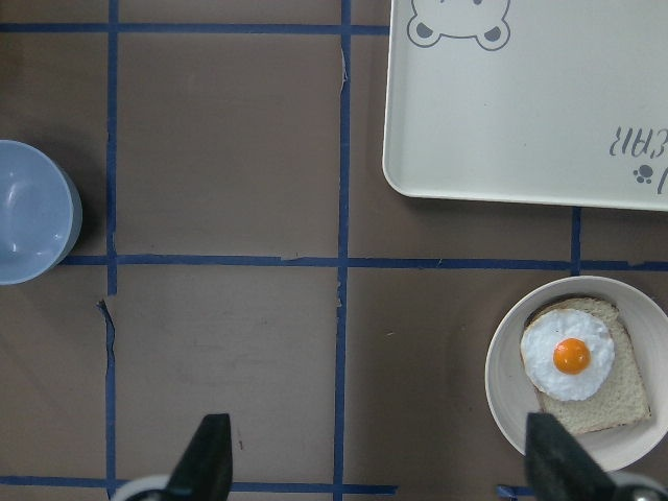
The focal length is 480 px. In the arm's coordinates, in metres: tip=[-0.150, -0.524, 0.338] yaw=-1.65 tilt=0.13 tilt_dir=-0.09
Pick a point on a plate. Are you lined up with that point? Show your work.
Plate: at (616, 448)
Going straight down, the gripper lands at: (351, 313)
Offset right in the image ≈ 0.264 m
Offset up in the image ≈ -0.140 m
Image right, in the arm's axes = (cos(yaw), sin(yaw)) = (cos(-1.65), sin(-1.65)) = (-0.079, -0.997)
Image up, in the arm's axes = (-sin(yaw), cos(yaw)) = (0.997, -0.079)
Move = offset right × image right + offset up × image up = 0.264 × (-0.079, -0.997) + (-0.140) × (0.997, -0.079) = (-0.160, -0.252) m
Target = tip + move = (-0.150, -0.524) + (-0.160, -0.252) = (-0.310, -0.776) m
Distance to move = √((-0.160)² + (-0.252)²) = 0.299 m
Lined up (within 0.02 m)? 0.299 ≥ 0.02, so no
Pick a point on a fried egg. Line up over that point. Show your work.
Fried egg: at (567, 347)
Going straight down, the gripper lands at: (351, 313)
Offset right in the image ≈ 0.208 m
Offset up in the image ≈ -0.033 m
Image right, in the arm's axes = (cos(yaw), sin(yaw)) = (cos(-1.65), sin(-1.65)) = (-0.079, -0.997)
Image up, in the arm's axes = (-sin(yaw), cos(yaw)) = (0.997, -0.079)
Move = offset right × image right + offset up × image up = 0.208 × (-0.079, -0.997) + (-0.033) × (0.997, -0.079) = (-0.049, -0.205) m
Target = tip + move = (-0.150, -0.524) + (-0.049, -0.205) = (-0.199, -0.729) m
Distance to move = √((-0.049)² + (-0.205)²) = 0.211 m
Lined up before the move (within 0.02 m)? 0.211 ≥ 0.02, so no
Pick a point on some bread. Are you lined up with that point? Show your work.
Bread: at (618, 404)
Going straight down, the gripper lands at: (351, 313)
Offset right in the image ≈ 0.264 m
Offset up in the image ≈ -0.093 m
Image right, in the arm's axes = (cos(yaw), sin(yaw)) = (cos(-1.65), sin(-1.65)) = (-0.079, -0.997)
Image up, in the arm's axes = (-sin(yaw), cos(yaw)) = (0.997, -0.079)
Move = offset right × image right + offset up × image up = 0.264 × (-0.079, -0.997) + (-0.093) × (0.997, -0.079) = (-0.114, -0.256) m
Target = tip + move = (-0.150, -0.524) + (-0.114, -0.256) = (-0.264, -0.780) m
Distance to move = √((-0.114)² + (-0.256)²) = 0.280 m
Lined up (within 0.02 m)? 0.280 ≥ 0.02, so no
